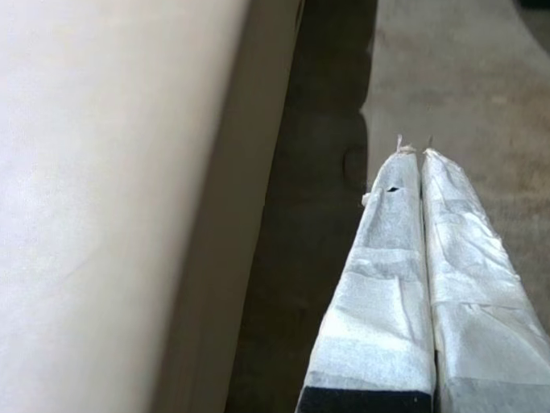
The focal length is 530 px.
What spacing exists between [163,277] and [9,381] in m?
0.09

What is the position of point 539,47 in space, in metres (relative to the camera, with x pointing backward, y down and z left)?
(-0.955, -0.319, -0.525)

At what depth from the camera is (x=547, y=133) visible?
2.793 feet

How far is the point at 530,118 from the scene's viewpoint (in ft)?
2.86

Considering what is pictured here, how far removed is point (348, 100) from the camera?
0.94m

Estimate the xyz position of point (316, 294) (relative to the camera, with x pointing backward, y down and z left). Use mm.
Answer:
(-763, 128, -62)

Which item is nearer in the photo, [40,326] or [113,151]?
[40,326]

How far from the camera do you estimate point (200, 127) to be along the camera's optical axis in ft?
1.28

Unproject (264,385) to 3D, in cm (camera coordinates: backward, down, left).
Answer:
(-71.0, 23.8, 1.1)

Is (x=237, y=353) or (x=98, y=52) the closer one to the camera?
(x=98, y=52)

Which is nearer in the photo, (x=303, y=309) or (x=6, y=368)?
(x=6, y=368)

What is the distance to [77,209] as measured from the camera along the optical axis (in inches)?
13.84

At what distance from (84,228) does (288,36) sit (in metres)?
0.46

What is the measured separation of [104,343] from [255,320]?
0.46m

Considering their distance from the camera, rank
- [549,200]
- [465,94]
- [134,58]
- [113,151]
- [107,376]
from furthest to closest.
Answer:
[465,94] → [549,200] → [134,58] → [113,151] → [107,376]

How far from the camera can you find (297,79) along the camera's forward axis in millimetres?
975

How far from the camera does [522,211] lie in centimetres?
78.4

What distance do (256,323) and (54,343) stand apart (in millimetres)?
461

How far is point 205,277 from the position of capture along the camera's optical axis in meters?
0.40

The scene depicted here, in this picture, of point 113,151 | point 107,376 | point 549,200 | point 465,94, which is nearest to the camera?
point 107,376

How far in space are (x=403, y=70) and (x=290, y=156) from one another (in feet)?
0.94

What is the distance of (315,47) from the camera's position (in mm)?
1017

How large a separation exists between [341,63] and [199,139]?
2.193 ft
